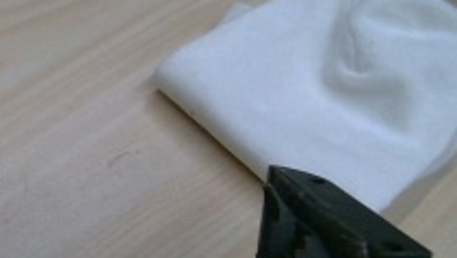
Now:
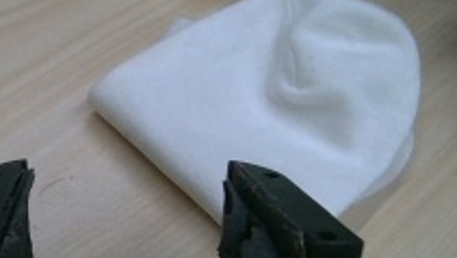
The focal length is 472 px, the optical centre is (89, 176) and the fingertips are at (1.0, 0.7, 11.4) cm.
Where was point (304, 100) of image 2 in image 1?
[362, 84]
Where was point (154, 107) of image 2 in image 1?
[220, 85]
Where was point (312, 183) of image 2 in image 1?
[374, 161]
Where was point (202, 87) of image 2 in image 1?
[264, 68]
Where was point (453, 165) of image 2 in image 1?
out of view
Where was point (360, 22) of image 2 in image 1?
[418, 10]
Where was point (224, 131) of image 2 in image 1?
[284, 111]
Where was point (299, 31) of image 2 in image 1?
[359, 17]
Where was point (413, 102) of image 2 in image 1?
out of view
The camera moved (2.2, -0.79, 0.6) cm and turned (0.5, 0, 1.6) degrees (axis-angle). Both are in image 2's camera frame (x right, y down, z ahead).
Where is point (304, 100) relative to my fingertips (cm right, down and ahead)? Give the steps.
In image 1: (362, 84)
Lens distortion: small
Without the rotation = (362, 84) rotated by (-0.5, 0, -1.6) degrees = (359, 81)
Parallax in x = 359 − 304 = 55 px
Pixels from centre = 359 − 89 = 270 px
Depth = (focal length × move right − pixels from centre × move ahead) / parallax = (472 × 2.2 − 270 × 0.6) / 55 = (1038.4 − 162) / 55 = 876.4 / 55 = 15.9 cm
Right of the camera = (x − centre x) × depth / focal length = (304 − 89) × 15.9 / 472 = 7.2 cm
Down from the camera = (y − centre y) × depth / focal length = (100 − 176) × 15.9 / 472 = -2.6 cm
Offset = (right, down, depth) − fingertips = (7.2, -2.6, 15.9) − (1.0, 0.7, 11.4) = (6.2, -3.3, 4.5) cm
Between the fingers? no
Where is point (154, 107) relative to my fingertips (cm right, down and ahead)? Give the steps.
In image 1: (220, 85)
Lens distortion: small
Without the rotation = (220, 85) rotated by (-0.5, 0, -1.6) degrees = (217, 86)
Parallax in x = 217 − 154 = 63 px
Pixels from centre = 217 − 89 = 128 px
Depth = (focal length × move right − pixels from centre × move ahead) / parallax = (472 × 2.2 − 128 × 0.6) / 63 = (1038.4 − 76.8) / 63 = 961.6 / 63 = 15.3 cm
Right of the camera = (x − centre x) × depth / focal length = (154 − 89) × 15.3 / 472 = 2.1 cm
Down from the camera = (y − centre y) × depth / focal length = (107 − 176) × 15.3 / 472 = -2.2 cm
Offset = (right, down, depth) − fingertips = (2.1, -2.2, 15.3) − (1.0, 0.7, 11.4) = (1.1, -2.9, 3.9) cm
Between the fingers? no
